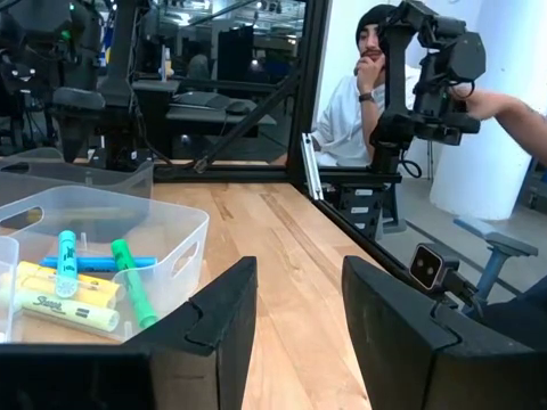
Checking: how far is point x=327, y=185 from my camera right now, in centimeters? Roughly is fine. approx. 87 centimeters
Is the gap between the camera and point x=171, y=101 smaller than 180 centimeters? yes
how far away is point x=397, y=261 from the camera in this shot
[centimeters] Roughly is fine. approx. 52 centimeters
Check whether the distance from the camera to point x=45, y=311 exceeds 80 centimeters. no
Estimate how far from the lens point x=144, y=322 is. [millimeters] approx. 330 millimeters
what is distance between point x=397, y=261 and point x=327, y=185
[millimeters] approx. 379 millimeters
